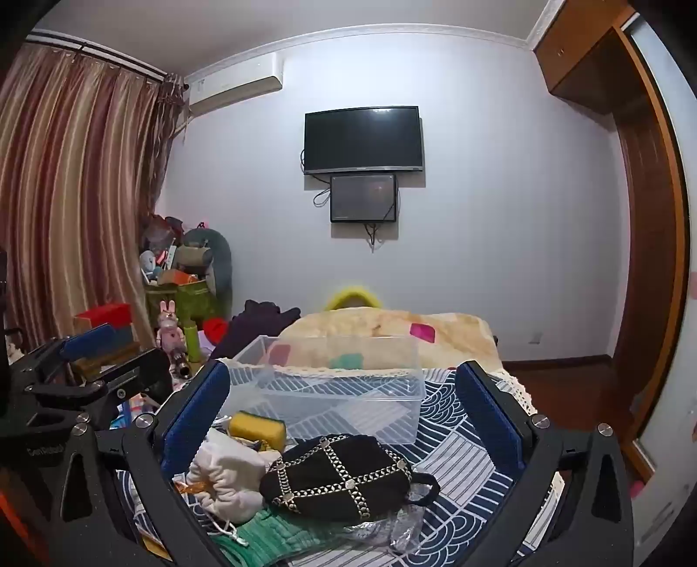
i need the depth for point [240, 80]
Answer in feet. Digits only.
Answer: 4.7
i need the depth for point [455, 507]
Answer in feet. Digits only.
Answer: 0.5
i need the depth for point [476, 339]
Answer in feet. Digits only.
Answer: 2.6
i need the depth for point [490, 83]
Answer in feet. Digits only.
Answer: 4.0
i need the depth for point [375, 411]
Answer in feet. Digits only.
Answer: 0.8
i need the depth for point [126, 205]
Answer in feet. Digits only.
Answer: 4.5
